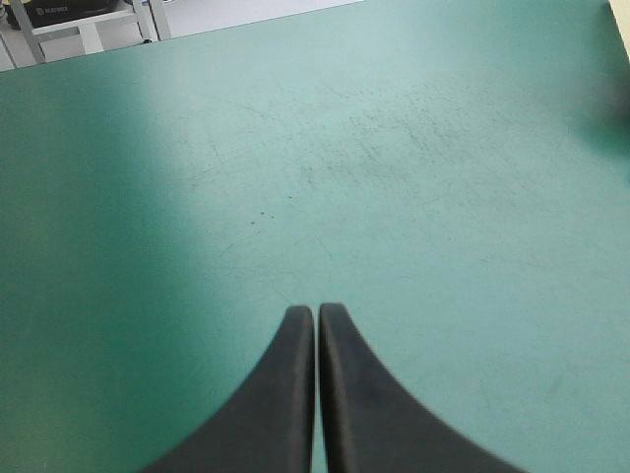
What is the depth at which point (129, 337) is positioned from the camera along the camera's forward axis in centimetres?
32.6

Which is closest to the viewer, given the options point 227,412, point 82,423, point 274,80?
point 227,412

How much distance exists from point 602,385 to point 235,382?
21.1 centimetres

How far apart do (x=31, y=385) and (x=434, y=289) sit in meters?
0.265

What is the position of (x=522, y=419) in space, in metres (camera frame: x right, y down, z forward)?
(0.114, 0.112, 0.266)

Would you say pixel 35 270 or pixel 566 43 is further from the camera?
pixel 566 43

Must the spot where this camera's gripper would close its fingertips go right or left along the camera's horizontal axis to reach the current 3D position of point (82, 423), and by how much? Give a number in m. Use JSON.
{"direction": "left", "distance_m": 0.134}

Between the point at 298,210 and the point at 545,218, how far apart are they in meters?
0.194

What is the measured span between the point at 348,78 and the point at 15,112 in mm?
391

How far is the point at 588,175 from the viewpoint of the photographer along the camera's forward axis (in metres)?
0.415

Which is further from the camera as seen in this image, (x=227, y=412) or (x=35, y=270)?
(x=35, y=270)

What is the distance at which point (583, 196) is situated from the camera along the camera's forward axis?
1.296 ft

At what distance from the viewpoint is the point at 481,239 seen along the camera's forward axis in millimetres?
368

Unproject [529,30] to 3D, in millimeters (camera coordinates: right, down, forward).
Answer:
(281, -236, 636)

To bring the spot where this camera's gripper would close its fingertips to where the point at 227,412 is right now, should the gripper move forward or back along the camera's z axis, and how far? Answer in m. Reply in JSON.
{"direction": "back", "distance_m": 0.046}

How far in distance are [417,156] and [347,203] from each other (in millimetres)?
92

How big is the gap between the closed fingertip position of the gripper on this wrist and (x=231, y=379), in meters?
0.197

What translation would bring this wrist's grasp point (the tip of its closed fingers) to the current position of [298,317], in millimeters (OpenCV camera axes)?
(-4, -8, -12)

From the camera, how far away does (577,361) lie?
29.0 centimetres

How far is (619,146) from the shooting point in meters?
0.442

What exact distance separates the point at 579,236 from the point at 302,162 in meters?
0.236

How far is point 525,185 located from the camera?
0.411m

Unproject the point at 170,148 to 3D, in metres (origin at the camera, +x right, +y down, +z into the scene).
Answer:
(-0.141, -0.065, 0.492)

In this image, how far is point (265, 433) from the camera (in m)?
0.067

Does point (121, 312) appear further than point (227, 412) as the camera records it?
Yes

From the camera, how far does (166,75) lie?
617 millimetres

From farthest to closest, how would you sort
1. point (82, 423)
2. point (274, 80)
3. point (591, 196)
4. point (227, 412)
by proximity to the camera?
point (274, 80) → point (591, 196) → point (82, 423) → point (227, 412)
